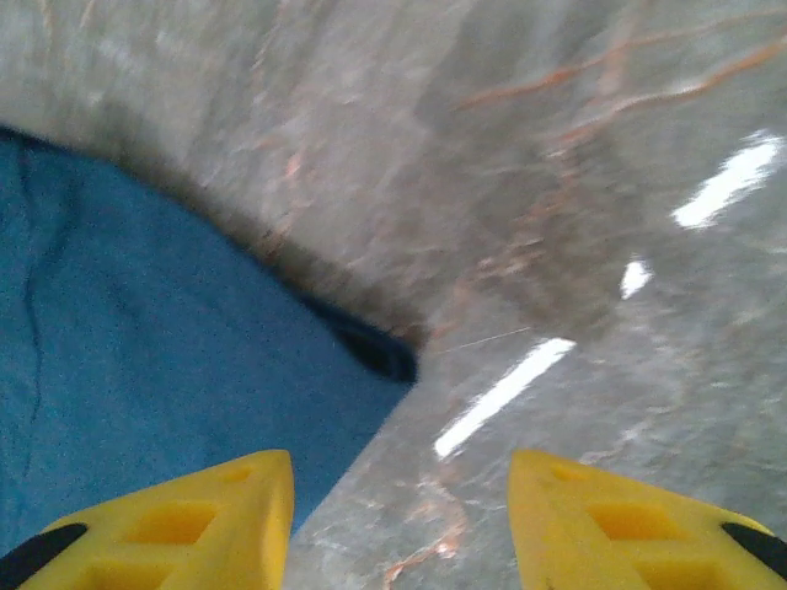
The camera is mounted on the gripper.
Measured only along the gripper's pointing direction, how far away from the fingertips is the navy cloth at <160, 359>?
The approach depth from the fingertips to the navy cloth at <160, 359> is about 0.049 meters.
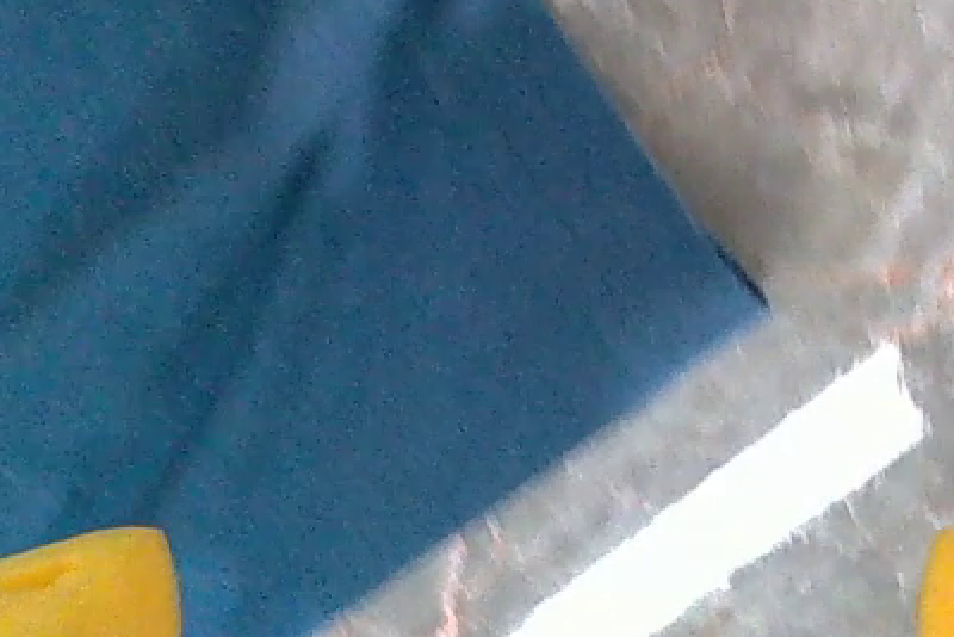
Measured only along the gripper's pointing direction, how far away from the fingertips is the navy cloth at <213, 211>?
The approach depth from the fingertips to the navy cloth at <213, 211> is about 0.100 meters.
